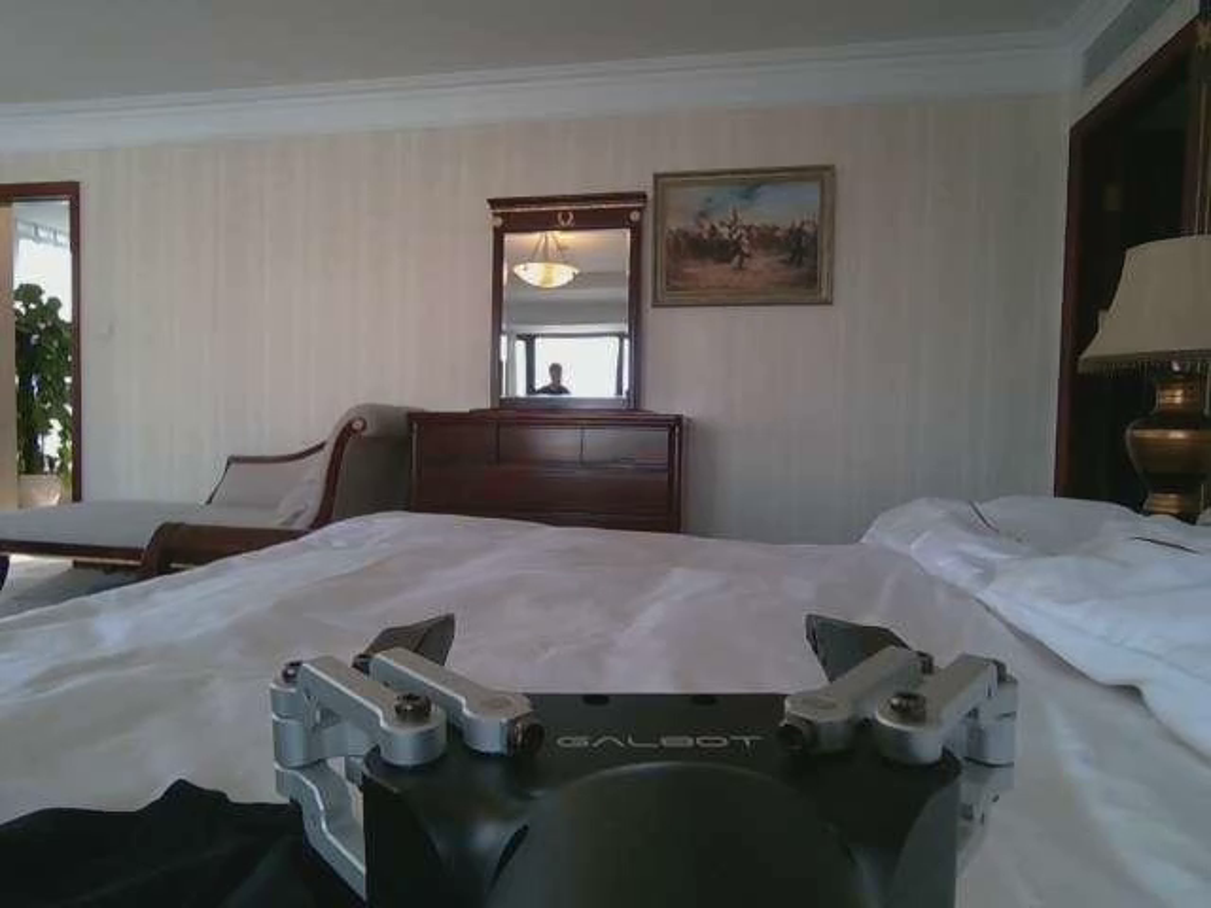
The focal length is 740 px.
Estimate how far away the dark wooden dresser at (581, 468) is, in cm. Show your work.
True size: about 111.5 cm
Edges: (413, 463), (680, 472)
Apparent size = sqrt((680 - 413)^2 + (472 - 463)^2) = 267 px
Depth = focal length * true size / apparent size = 740 * 111.5 / 267 = 309.0 cm
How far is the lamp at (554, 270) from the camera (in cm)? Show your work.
True size: about 22.3 cm
Edges: (531, 252), (569, 281)
Apparent size = sqrt((569 - 531)^2 + (281 - 252)^2) = 48 px
Depth = focal length * true size / apparent size = 740 * 22.3 / 48 = 343.8 cm
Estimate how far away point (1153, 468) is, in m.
1.881
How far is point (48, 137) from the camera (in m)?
3.911
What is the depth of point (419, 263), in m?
3.580
